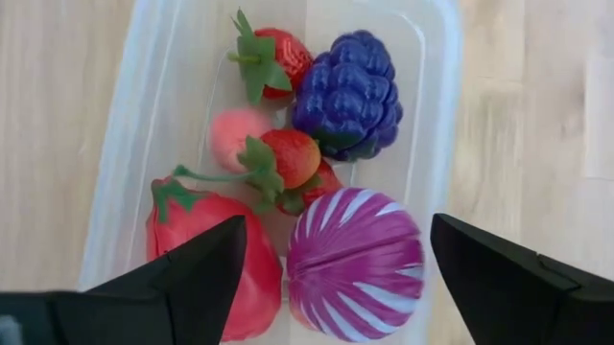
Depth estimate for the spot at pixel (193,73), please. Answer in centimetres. roughly 15.6 centimetres
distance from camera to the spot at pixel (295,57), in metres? roughly 0.136 metres
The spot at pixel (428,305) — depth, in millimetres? roughly 178 millimetres
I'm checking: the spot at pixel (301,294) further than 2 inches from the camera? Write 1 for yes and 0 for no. 1
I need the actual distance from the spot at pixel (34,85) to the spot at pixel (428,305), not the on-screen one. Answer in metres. roughly 0.230 metres
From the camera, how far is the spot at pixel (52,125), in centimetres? roughly 14.3 centimetres
